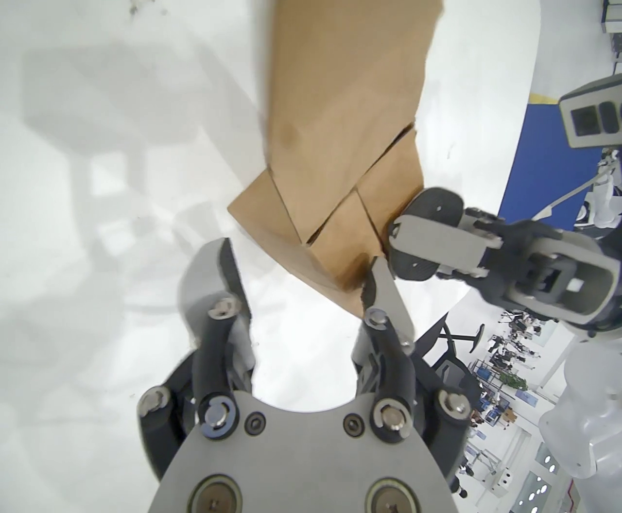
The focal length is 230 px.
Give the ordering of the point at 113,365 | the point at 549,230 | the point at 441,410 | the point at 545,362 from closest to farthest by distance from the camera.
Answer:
1. the point at 441,410
2. the point at 549,230
3. the point at 113,365
4. the point at 545,362

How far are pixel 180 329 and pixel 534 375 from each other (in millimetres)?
7724

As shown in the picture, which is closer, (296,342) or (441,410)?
(441,410)

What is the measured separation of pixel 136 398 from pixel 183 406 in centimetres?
13.0

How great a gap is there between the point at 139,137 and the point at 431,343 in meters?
1.796

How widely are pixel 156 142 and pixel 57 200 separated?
2.04 inches

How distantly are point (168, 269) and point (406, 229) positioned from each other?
0.471ft

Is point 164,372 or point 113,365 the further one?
point 164,372

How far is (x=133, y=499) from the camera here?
188 mm

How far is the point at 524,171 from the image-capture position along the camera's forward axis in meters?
1.040

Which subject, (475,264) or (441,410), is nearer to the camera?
(441,410)

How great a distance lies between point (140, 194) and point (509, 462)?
857.5 cm

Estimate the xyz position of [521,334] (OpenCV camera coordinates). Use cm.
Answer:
(510.8, 167.8, 511.6)

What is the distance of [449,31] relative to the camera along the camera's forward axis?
0.204 metres

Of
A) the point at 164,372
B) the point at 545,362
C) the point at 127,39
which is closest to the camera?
the point at 127,39

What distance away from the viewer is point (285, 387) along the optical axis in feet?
0.856

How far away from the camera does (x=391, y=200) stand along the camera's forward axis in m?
0.137

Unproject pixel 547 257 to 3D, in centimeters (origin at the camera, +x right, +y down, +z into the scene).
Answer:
(11.5, -0.3, 10.1)

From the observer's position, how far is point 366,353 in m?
0.084

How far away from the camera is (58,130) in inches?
3.48

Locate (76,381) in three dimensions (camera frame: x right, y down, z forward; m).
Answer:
(-0.136, 0.071, 0.129)

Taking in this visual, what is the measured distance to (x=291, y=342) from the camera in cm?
23.8

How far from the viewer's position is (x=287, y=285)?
0.204m
